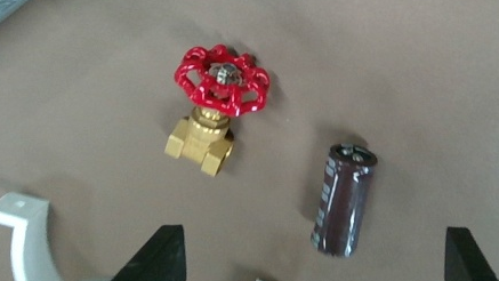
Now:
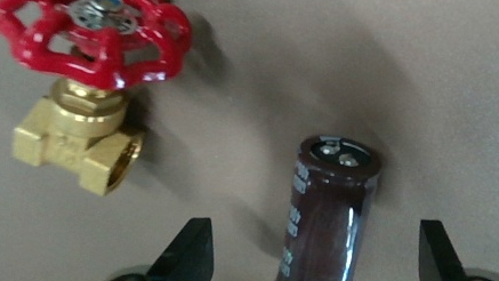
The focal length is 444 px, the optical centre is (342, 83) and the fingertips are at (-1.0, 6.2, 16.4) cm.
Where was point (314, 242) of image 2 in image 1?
[336, 205]
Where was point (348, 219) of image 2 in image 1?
[357, 192]
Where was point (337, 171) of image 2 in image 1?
[351, 164]
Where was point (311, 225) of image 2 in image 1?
[334, 195]
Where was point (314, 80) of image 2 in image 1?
[339, 108]
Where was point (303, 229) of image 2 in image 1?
[330, 197]
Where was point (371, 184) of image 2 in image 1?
[372, 172]
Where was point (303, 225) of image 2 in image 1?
[330, 195]
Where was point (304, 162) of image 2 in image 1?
[332, 158]
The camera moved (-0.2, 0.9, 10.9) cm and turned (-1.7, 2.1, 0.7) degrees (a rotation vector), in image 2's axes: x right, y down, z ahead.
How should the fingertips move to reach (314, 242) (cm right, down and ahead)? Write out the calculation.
Same point in image 1: (336, 205)
Lens distortion: small
Corrected for the turn = (336, 205) rotated by (1.7, -2.1, -0.7) degrees = (321, 191)
Shift in y = 191 - 242 = -51 px
Pixels from centre = 191 - 83 = 108 px
Depth = (focal length * move down - pixels from centre * move ahead) / shift = (444 * 0.9 - 108 * 10.9) / (-51) = (399.6 - 1177.2) / (-51) = -777.6 / (-51) = 15.2 cm
Right of the camera = (x - centre x) * depth / focal length = (314 - 342) * 15.2 / 444 = -1.0 cm
Down from the camera = (y - centre y) * depth / focal length = (242 - 83) * 15.2 / 444 = 5.4 cm
From the fingertips = (right, down, depth) - fingertips = (-1.0, 5.4, 15.2) - (-1.0, 6.2, 16.4) = (0.0, -0.8, -1.2) cm
Between the fingers? yes
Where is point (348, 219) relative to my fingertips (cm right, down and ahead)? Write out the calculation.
Same point in image 1: (357, 192)
Lens distortion: small
Corrected for the turn = (357, 192) rotated by (1.7, -2.1, -0.7) degrees = (342, 178)
Shift in y = 178 - 219 = -41 px
Pixels from centre = 178 - 83 = 95 px
Depth = (focal length * move down - pixels from centre * move ahead) / shift = (444 * 0.9 - 95 * 10.9) / (-41) = (399.6 - 1035.5) / (-41) = -635.9 / (-41) = 15.5 cm
Right of the camera = (x - centre x) * depth / focal length = (348 - 342) * 15.5 / 444 = 0.2 cm
Down from the camera = (y - centre y) * depth / focal length = (219 - 83) * 15.5 / 444 = 4.7 cm
From the fingertips = (right, down, depth) - fingertips = (0.2, 4.7, 15.5) - (-1.0, 6.2, 16.4) = (1.2, -1.5, -0.9) cm
Between the fingers? maybe
